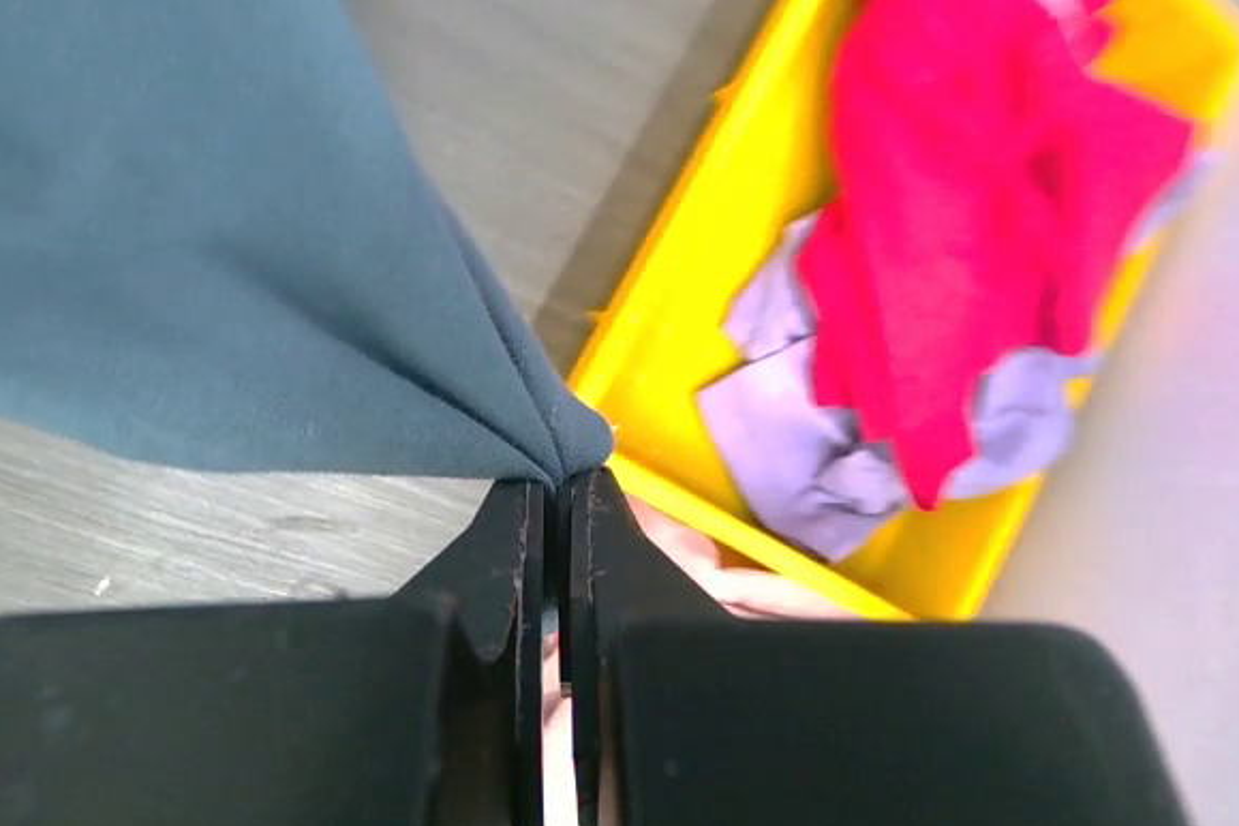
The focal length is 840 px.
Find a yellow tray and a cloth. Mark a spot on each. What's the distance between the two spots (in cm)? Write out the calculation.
Yellow tray: at (756, 172), depth ≈ 42.5 cm
Cloth: at (966, 247), depth ≈ 38.5 cm
Gap across the image ≈ 9.9 cm
Depth gap = 42.5 - 38.5 = 4.0 cm
Straight-line distance = √(gap across the image² + depth gap²) = √(9.9² + 4.0²) = 10.7 cm
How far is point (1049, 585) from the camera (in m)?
0.420
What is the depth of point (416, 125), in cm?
37.4
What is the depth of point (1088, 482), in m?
0.425
